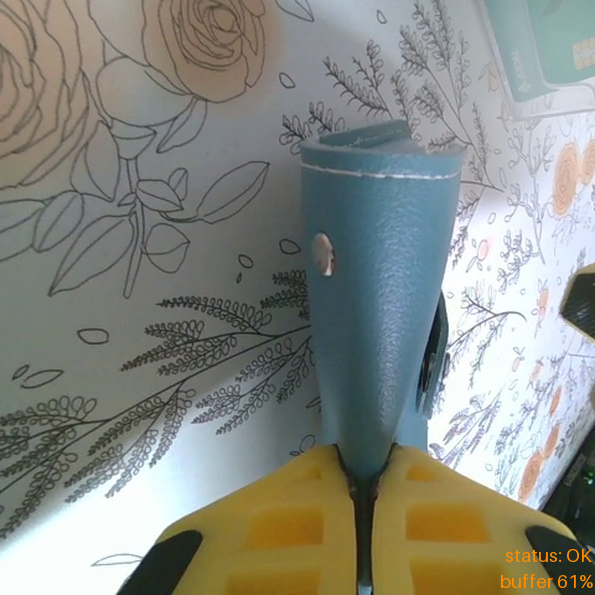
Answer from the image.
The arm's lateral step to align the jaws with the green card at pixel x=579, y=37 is 7.4 cm to the right.
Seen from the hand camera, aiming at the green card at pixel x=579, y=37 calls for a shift up.
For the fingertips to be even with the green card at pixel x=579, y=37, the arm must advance 11.4 cm.
